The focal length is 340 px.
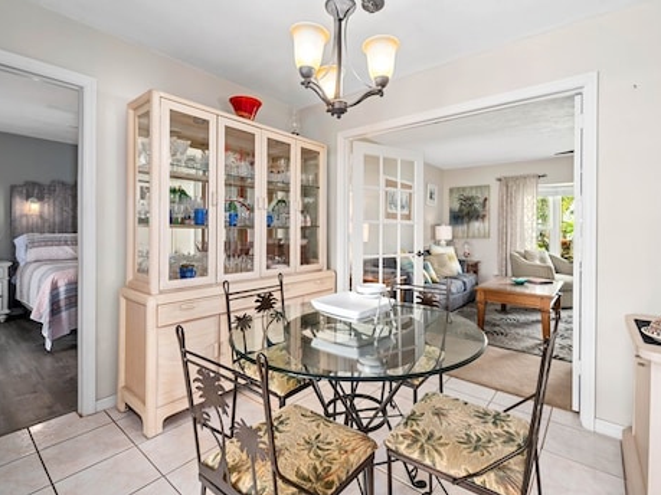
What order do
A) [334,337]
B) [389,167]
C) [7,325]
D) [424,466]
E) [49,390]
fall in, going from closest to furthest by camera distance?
1. [424,466]
2. [334,337]
3. [49,390]
4. [389,167]
5. [7,325]

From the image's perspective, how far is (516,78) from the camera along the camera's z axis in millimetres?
2191

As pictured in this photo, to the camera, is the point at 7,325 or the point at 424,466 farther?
the point at 7,325

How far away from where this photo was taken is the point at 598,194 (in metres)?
1.96

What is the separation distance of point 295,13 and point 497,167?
5679 mm

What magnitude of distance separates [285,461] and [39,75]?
2.47 m

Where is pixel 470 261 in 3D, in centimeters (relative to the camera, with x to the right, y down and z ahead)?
(279, 24, 667)

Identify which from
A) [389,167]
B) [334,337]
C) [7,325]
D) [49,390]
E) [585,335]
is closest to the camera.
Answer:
[334,337]

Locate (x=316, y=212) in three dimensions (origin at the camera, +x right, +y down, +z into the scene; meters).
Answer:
(-0.13, -0.36, 3.29)

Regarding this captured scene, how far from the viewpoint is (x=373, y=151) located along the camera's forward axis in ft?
10.9

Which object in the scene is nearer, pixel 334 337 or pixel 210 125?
pixel 334 337

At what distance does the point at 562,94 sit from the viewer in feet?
6.72

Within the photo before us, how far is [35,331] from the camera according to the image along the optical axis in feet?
13.0

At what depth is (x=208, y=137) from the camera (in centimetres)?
236

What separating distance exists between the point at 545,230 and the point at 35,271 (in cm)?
778

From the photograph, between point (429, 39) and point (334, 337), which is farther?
point (429, 39)

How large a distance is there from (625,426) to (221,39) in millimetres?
3493

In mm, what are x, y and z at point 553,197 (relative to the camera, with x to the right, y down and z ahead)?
(4153, -946, 6101)

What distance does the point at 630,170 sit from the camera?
1.86 m

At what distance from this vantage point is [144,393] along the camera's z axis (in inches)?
83.4

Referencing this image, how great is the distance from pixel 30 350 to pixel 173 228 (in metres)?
2.41

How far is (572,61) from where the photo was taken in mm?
1986

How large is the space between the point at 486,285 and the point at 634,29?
3082 millimetres
